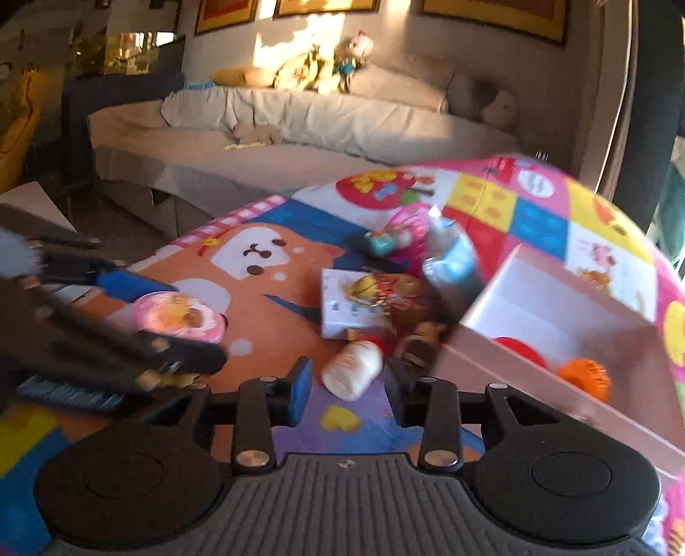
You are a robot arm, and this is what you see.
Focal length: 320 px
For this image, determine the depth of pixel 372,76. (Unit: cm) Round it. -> ~116 cm
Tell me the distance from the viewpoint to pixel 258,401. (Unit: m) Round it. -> ~0.08 m
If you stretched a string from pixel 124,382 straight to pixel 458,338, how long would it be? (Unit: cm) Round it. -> ~16 cm
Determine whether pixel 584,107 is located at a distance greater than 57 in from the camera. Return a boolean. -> false
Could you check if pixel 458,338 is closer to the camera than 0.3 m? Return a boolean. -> true
